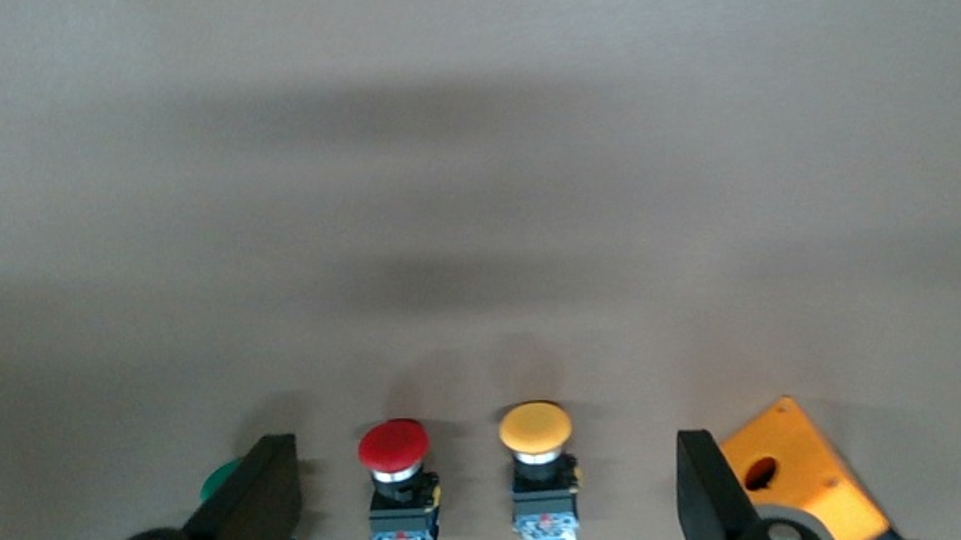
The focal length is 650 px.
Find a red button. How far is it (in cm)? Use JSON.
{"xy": [394, 447], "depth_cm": 35.1}
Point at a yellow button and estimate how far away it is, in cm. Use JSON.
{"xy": [534, 427], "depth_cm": 34.9}
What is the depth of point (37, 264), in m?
0.348
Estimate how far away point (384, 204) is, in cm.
33.7
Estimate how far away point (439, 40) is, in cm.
31.4
